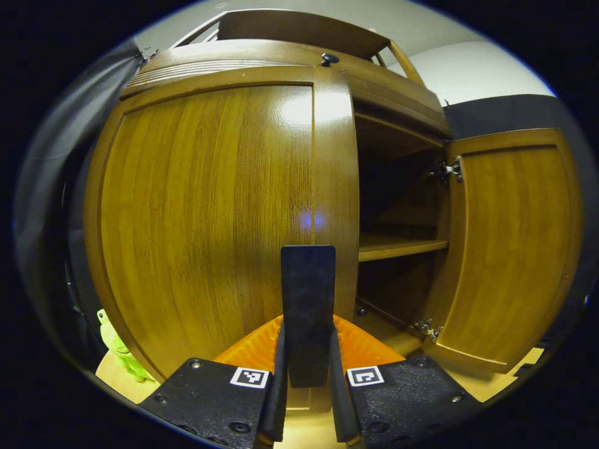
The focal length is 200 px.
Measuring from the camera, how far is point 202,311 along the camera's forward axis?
5.21 inches

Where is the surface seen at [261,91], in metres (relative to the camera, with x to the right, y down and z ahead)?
(-0.035, -0.135, 0.139)

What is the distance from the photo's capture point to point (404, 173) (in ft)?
1.329

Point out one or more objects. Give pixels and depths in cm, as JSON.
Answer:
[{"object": "dark upright handle", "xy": [308, 305], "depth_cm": 10.8}]

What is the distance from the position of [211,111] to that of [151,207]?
0.101 meters

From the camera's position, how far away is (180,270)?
0.129 meters

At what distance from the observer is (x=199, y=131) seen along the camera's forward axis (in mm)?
129

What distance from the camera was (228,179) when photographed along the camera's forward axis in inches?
5.37

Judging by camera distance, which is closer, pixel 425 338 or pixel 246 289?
pixel 246 289

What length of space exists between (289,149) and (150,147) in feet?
0.393

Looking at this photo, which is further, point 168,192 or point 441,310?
point 441,310

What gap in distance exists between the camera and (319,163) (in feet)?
0.495

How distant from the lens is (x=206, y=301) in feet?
0.437

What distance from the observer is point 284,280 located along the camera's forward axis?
0.110 meters

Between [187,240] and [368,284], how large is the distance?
1.872 feet

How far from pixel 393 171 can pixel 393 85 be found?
258 millimetres

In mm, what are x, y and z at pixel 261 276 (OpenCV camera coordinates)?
(-28, 44, 142)

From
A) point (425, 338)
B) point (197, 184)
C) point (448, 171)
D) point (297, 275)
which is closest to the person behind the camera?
point (297, 275)
